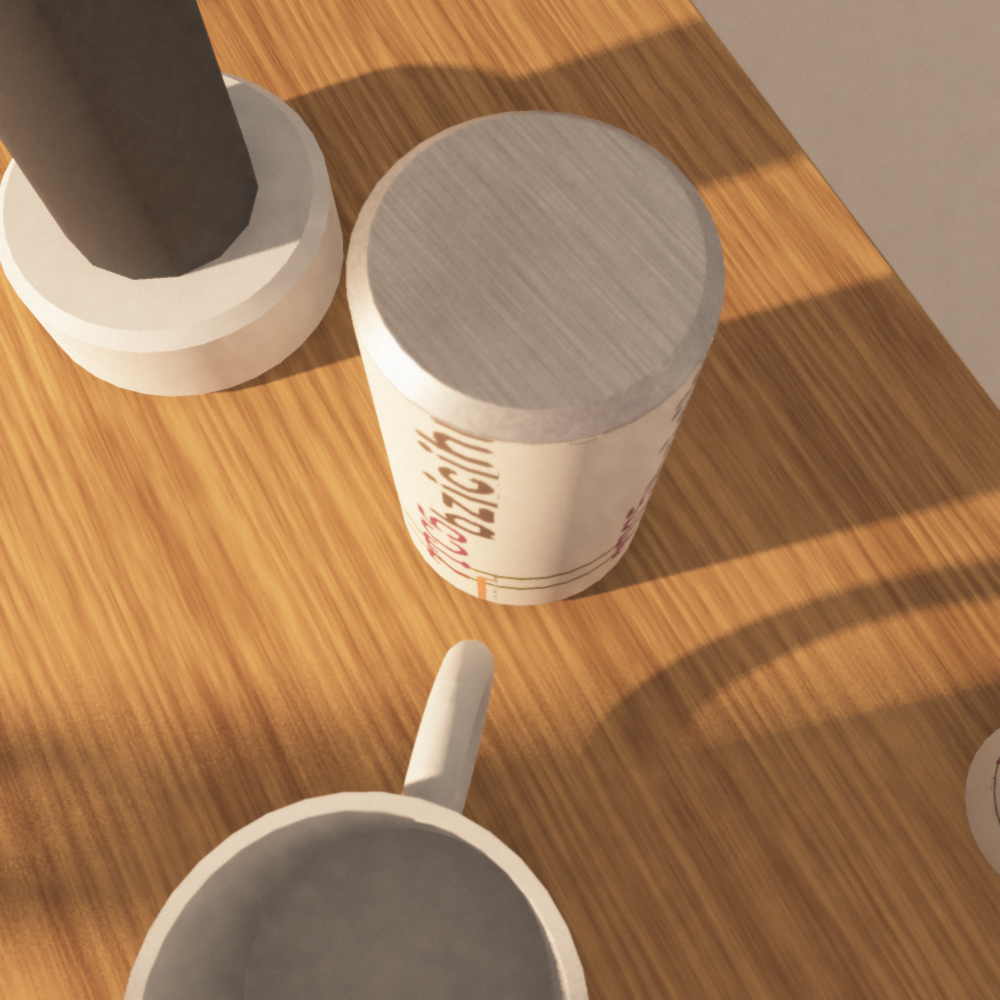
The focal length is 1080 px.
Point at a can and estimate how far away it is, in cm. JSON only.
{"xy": [531, 342], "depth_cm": 17.9}
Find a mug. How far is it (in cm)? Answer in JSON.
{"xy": [370, 891], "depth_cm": 26.2}
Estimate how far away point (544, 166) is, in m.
0.19
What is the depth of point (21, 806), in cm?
27.2
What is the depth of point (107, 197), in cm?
24.8
